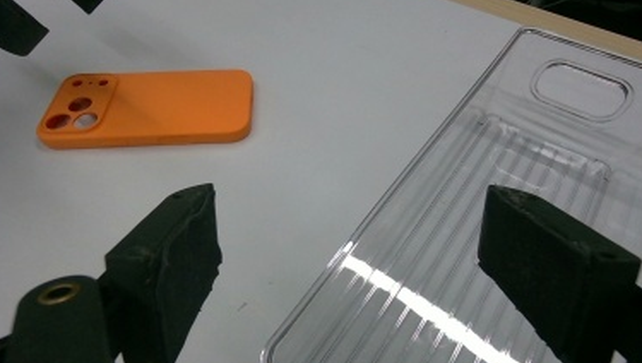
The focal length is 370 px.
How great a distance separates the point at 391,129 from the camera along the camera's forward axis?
11.17 inches

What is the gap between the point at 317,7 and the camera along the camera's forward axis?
0.395 m

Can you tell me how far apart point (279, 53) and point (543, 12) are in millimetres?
325

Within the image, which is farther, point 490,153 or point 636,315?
point 490,153

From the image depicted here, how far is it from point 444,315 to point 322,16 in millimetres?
312

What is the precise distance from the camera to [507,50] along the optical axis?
22.5 cm

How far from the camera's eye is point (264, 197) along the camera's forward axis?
9.56 inches

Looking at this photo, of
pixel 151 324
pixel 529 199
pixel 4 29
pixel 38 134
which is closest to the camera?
pixel 151 324

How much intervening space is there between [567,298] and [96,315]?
8.3 cm

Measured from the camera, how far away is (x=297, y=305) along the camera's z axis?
19.7 cm

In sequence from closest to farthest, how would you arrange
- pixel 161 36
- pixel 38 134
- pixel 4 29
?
pixel 4 29
pixel 38 134
pixel 161 36

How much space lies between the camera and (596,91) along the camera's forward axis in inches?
12.56

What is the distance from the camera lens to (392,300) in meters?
0.201

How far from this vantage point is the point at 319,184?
0.821 feet

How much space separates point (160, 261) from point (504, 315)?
0.623 ft

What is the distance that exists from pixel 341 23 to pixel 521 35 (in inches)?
7.35

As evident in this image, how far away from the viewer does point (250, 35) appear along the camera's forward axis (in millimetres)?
360

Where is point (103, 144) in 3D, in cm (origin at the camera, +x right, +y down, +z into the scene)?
(-15.5, -2.6, 26.1)

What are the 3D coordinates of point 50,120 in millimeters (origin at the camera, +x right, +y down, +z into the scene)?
(-195, -44, 262)

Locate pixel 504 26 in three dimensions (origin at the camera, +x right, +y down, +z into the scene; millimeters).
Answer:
(185, -157, 378)

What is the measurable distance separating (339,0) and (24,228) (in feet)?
1.157

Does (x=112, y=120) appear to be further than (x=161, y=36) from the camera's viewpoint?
No
